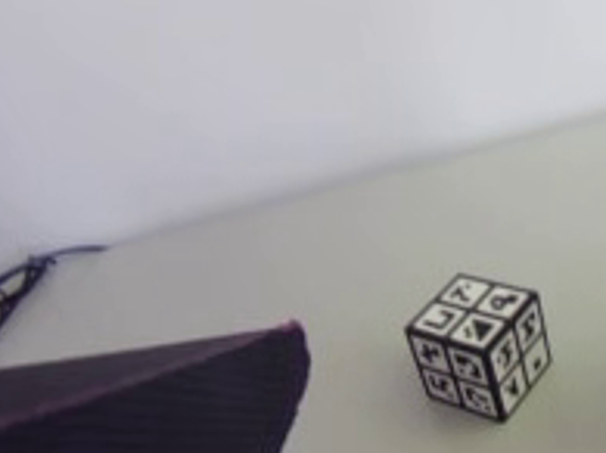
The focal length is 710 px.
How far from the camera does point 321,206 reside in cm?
73.2

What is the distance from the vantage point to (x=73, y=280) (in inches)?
30.19

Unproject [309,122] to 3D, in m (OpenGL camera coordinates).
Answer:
(0.005, 0.109, -0.747)

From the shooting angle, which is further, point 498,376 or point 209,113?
point 209,113

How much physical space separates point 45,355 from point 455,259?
40.1 cm

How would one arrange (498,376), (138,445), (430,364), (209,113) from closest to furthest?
(138,445) → (498,376) → (430,364) → (209,113)

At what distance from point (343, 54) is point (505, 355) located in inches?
16.21

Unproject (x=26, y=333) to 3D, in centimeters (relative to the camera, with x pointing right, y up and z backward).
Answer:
(-29.8, -11.2, -70.1)

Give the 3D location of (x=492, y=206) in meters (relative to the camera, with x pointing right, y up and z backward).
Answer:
(0.171, 0.018, -0.622)

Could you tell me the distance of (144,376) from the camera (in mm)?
78

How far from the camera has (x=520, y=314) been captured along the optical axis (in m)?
0.398

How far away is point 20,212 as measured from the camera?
814 millimetres

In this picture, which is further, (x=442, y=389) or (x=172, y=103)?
(x=172, y=103)

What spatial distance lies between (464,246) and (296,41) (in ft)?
0.916

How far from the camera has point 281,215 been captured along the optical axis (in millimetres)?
740

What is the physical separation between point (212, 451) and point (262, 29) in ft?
2.144

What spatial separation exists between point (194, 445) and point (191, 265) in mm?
633

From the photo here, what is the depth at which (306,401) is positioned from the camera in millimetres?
485

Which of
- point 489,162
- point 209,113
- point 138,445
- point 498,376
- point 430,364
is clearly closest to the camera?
point 138,445

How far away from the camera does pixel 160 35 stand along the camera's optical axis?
708 mm

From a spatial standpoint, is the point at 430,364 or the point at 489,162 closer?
the point at 430,364

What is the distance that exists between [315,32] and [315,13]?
0.020 m

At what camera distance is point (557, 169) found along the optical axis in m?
0.638
